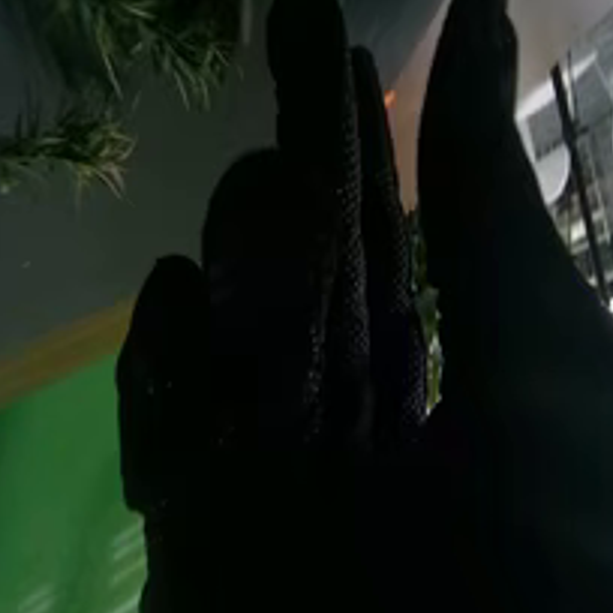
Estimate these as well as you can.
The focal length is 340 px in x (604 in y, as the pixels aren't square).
Camera distance of pixel (28, 494)?
The range from the camera to pixel (28, 494) is 376 mm.
What distance separates pixel (34, 205) from the camera?
Pixel (34, 205) is at a depth of 153 mm.
camera to pixel (4, 304) distance pls
The distance from the camera to pixel (4, 304) is 205 mm.
Estimate the distance from the camera to pixel (214, 61).
The distance from the camera to pixel (214, 61) is 130 mm.
